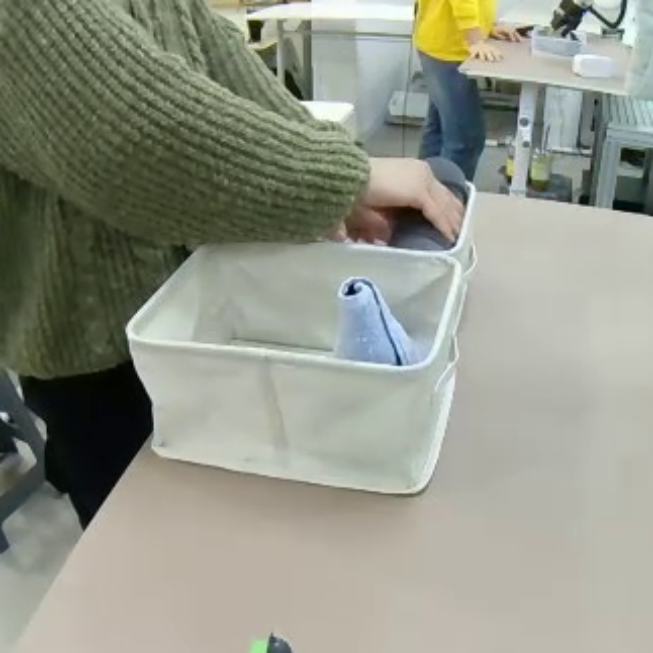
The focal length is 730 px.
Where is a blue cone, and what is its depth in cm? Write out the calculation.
Pixel: (366, 324)
Endpoints: (375, 362), (380, 293)
Apparent size = √((380 - 375)² + (362 - 293)²) = 69 px
True size ≈ 5.7 cm
Depth = focal length · true size / apparent size = 730 · 5.7 / 69 = 60.3 cm
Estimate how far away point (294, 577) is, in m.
0.590
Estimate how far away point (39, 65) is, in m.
0.461
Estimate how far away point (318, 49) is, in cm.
386.0
